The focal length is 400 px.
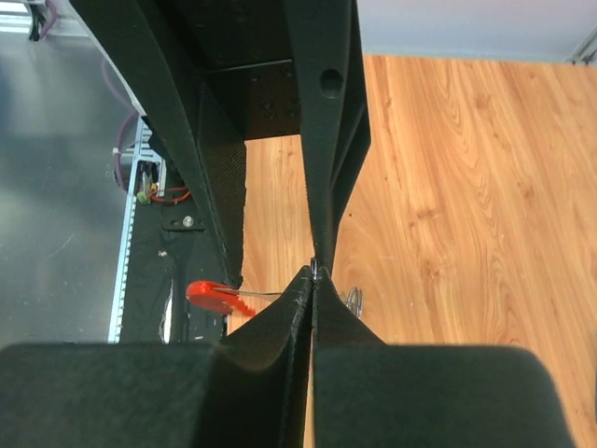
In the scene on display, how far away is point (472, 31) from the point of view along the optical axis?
741mm

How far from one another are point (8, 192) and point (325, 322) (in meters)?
0.60

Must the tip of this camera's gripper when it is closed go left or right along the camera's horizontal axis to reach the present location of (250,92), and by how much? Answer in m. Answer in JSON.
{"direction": "left", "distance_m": 0.026}

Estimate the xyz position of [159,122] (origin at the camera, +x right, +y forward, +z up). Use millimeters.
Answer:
(-49, 148, 36)

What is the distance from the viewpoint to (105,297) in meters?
0.50

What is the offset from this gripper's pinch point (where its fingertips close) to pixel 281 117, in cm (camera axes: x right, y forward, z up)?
(-1.4, 4.1, 6.9)

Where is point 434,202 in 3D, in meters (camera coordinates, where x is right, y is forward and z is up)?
(0.205, 0.588, 0.033)

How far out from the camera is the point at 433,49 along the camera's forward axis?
0.78 meters

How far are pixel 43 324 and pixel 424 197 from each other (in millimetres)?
517

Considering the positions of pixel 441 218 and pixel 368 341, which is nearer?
pixel 368 341

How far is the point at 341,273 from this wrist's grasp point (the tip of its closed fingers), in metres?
0.39

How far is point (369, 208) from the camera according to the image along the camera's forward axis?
577mm

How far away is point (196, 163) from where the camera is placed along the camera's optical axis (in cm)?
15.5

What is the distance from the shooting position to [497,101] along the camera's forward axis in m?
0.69

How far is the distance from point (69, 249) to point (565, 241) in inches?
27.21

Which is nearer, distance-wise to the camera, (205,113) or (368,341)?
(368,341)

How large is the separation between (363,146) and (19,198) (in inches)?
20.68

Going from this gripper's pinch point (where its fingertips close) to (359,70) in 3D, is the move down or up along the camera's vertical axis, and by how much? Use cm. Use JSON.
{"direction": "up", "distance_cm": 8.0}

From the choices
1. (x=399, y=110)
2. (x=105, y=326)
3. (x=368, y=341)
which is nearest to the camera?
(x=368, y=341)

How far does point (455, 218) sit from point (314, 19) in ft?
1.68

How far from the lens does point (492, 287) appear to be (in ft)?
1.76

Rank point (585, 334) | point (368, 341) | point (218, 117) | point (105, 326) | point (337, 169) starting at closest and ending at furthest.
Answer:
1. point (368, 341)
2. point (337, 169)
3. point (218, 117)
4. point (105, 326)
5. point (585, 334)

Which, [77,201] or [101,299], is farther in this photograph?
[77,201]

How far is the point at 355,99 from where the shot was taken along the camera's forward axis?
6.61 inches

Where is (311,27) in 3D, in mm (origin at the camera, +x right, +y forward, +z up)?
(4, 124, 61)

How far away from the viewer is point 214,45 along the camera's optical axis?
151mm

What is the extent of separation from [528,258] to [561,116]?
0.31 meters
